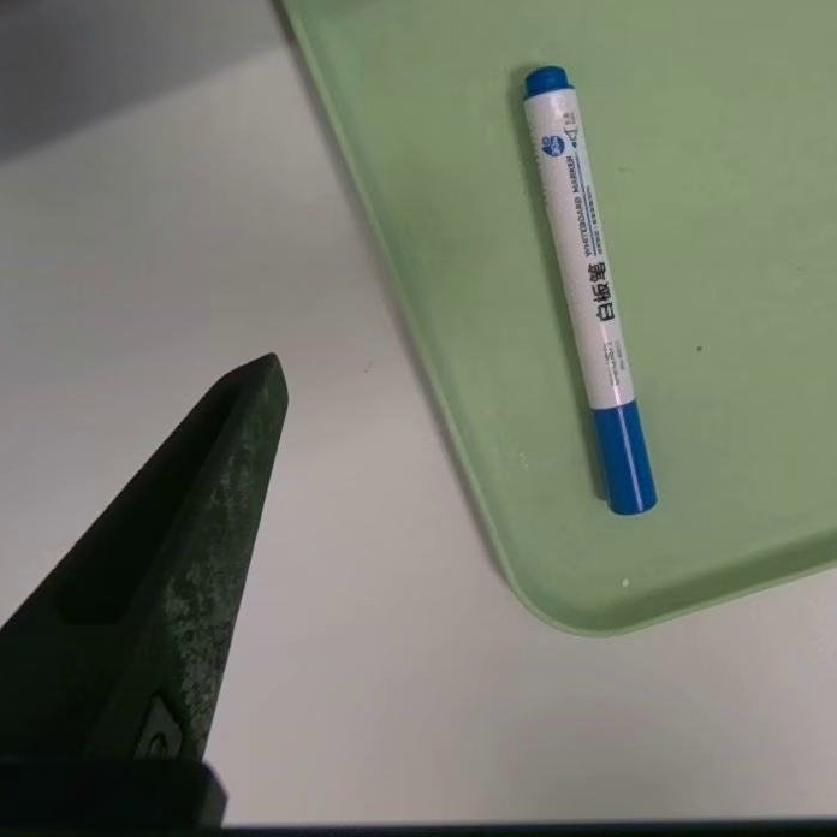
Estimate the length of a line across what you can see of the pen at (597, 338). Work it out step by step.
Physical size ≈ 14.4 cm
Endpoints: (543, 68), (632, 513)
Size in the image = √((632 − 543)² + (513 − 68)²) = 454 px
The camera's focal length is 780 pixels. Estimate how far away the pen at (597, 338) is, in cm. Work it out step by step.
Distance from the camera = focal length × physical size ÷ size in the image = 780 × 14.4 ÷ 454 = 24.7 cm
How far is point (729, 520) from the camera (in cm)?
27.7
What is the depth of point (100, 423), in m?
0.275
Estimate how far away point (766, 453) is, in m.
0.271
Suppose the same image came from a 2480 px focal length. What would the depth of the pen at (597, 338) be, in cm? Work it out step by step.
Distance from the camera = focal length × physical size ÷ size in the image = 2480 × 14.4 ÷ 454 = 78.7 cm
